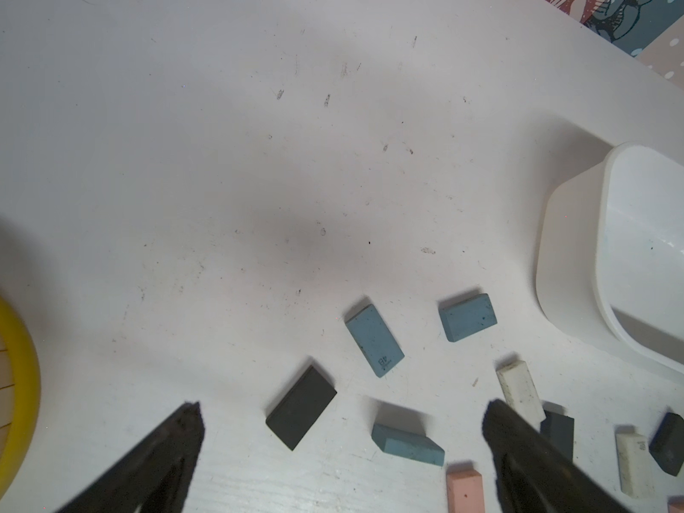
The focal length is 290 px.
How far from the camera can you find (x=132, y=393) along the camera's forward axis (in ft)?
0.59

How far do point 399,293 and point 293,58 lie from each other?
208 mm

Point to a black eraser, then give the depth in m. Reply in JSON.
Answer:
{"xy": [301, 413], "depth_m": 0.195}

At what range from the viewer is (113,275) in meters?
0.19

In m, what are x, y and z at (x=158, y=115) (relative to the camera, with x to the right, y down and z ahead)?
(-0.137, -0.098, 0.211)

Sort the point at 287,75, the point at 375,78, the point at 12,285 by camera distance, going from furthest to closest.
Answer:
the point at 375,78
the point at 287,75
the point at 12,285

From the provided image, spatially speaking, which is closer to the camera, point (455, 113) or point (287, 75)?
point (287, 75)

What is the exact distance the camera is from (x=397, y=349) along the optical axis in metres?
0.22

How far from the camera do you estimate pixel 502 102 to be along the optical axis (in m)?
0.30

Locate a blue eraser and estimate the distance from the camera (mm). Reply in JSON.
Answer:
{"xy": [408, 443], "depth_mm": 196}

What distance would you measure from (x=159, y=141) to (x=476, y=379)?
11.85 inches

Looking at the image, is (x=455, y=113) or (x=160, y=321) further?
(x=455, y=113)

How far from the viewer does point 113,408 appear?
0.18 m

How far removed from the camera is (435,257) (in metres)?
0.25

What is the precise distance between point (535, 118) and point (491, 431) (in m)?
0.32

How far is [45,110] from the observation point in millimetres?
194

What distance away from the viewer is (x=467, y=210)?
10.36 inches

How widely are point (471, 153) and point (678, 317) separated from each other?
0.27 meters

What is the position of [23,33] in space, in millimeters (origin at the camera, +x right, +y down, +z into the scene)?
(-225, -147, 198)
